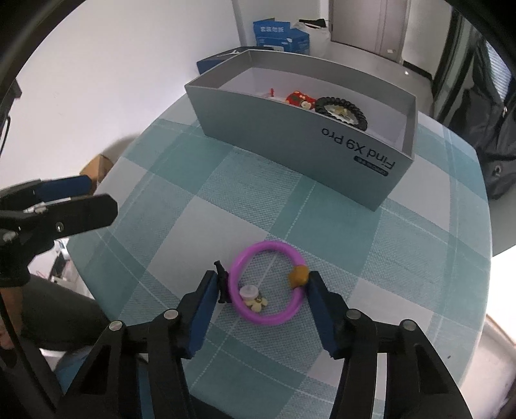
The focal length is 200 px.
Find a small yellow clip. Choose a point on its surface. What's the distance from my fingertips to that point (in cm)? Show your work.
Where the fingertips would meet: at (264, 278), depth ≈ 12.9 cm
Small yellow clip: at (298, 277), depth ≈ 11.1 cm
Forward = object depth − fingertip depth = 11.1 − 12.9 = -1.8 cm
Right of the fingertips ≈ 1.9 cm
Down from the fingertips ≈ -0.6 cm
Straight-line distance = √(forward² + right² + down²) = √((-1.8)² + 1.9² + (-0.6)²) = 2.7 cm
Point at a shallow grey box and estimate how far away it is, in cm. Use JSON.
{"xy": [361, 165], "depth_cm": 10.9}
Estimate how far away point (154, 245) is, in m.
0.14
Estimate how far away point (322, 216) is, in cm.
14.0
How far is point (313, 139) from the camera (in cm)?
11.7
